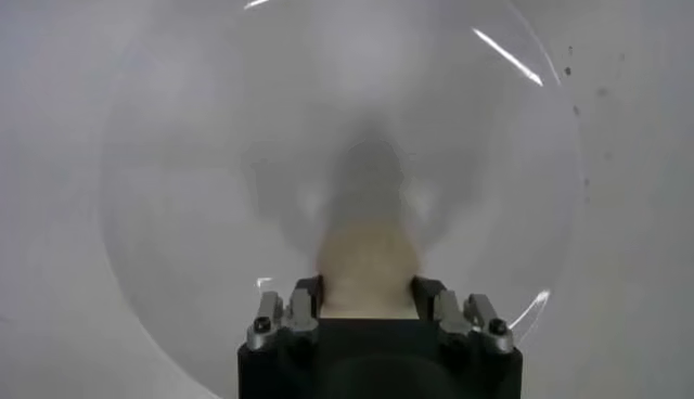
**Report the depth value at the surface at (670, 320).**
Roughly 276 mm

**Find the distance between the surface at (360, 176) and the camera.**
Roughly 248 mm

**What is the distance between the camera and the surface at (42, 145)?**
Roughly 231 mm

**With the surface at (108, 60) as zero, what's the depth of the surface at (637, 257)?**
Roughly 38 mm

